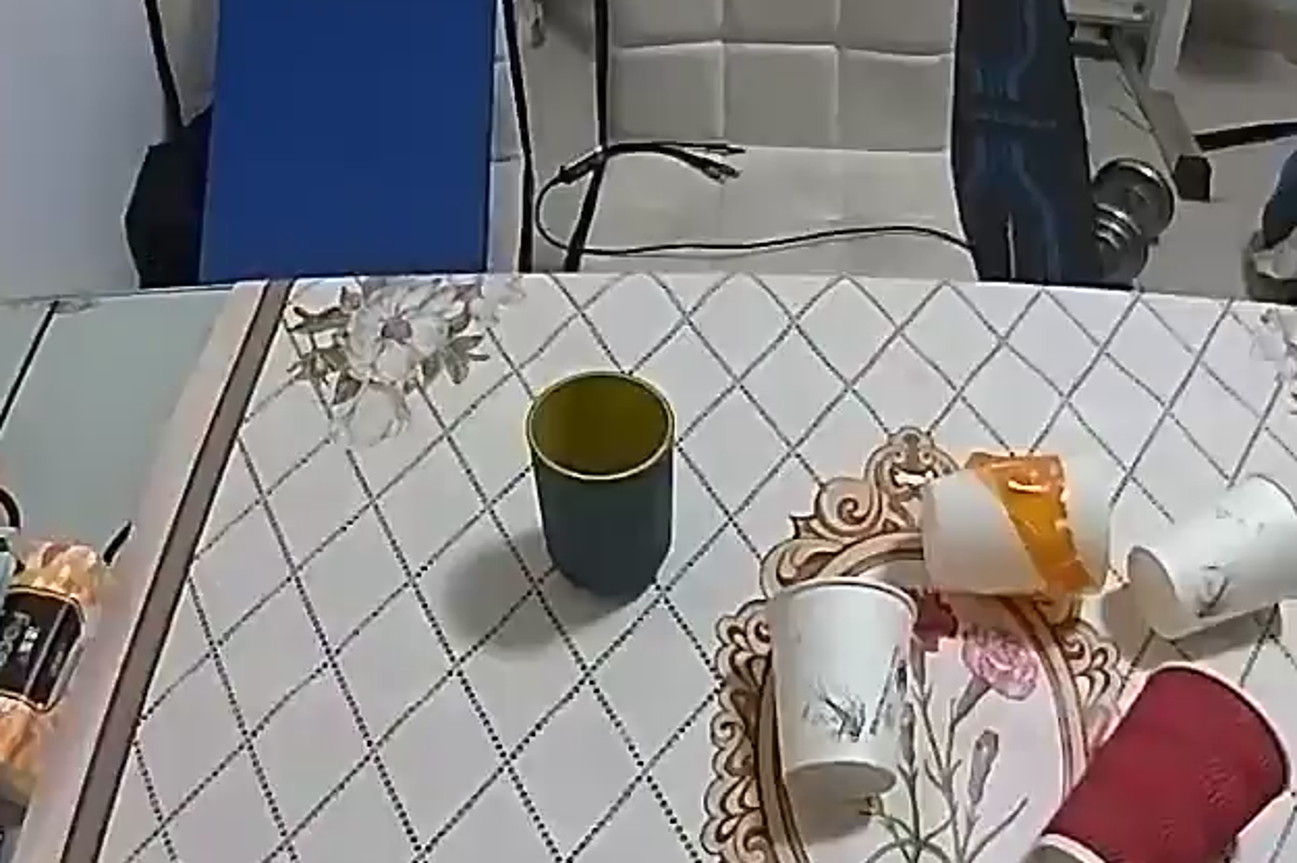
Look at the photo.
Q: The arm nudges the white paper cup at 839,691 directly toward the red ribbed cup at 1165,795. In which image direction does the white paper cup at 839,691 move, left or right?
A: right
Q: To approach the white paper cup at 839,691 from the side away from the dark green cup at 600,484, do I come in from the right or left, in the camera view?
A: right
Q: Scanning the photo from the right edge inward, does the orange-and-white cup at 1015,532 show up later than the dark green cup at 600,484?
A: no
